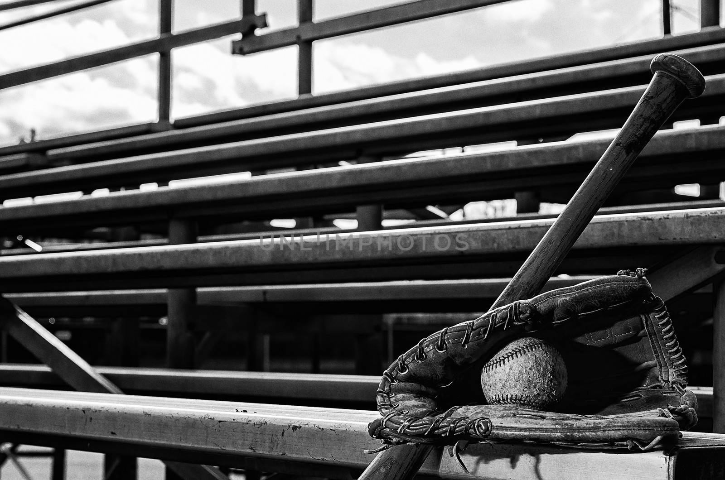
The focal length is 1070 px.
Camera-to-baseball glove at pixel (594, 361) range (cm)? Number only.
95.0
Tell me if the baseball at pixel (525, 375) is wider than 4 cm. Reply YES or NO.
YES
